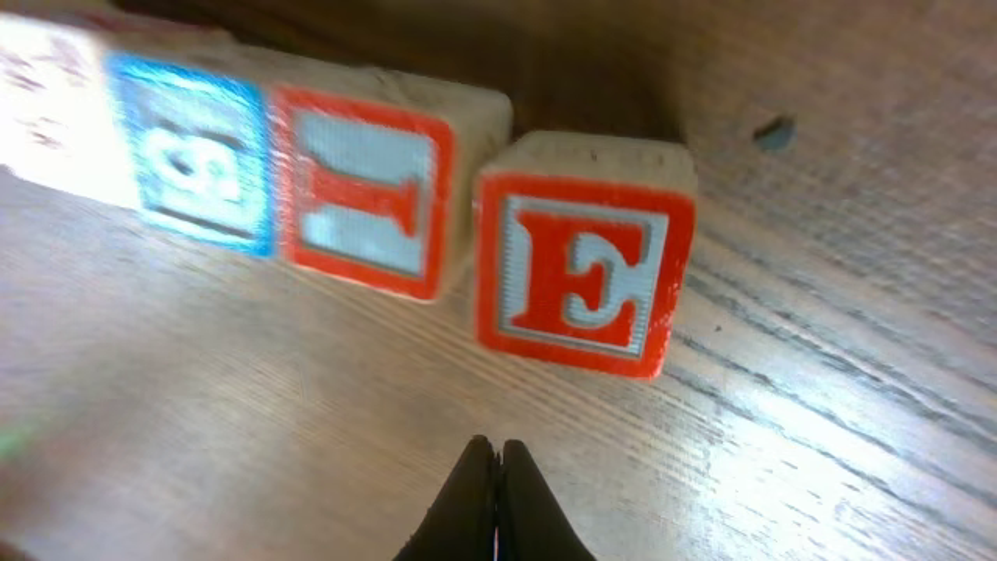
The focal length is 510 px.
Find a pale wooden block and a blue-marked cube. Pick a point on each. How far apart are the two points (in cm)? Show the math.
Pale wooden block: pixel (59, 141), depth ≈ 9.1 cm
Blue-marked cube: pixel (192, 111), depth ≈ 8.0 cm
Gap across the image ≈ 3.1 cm
Depth gap = 9.1 - 8.0 = 1.1 cm
Distance = sqrt(gap across the image^2 + depth gap^2) = sqrt(3.1^2 + 1.1^2) = 3.3 cm
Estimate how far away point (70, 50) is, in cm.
8.2
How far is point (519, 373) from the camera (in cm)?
12.1
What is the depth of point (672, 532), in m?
0.129
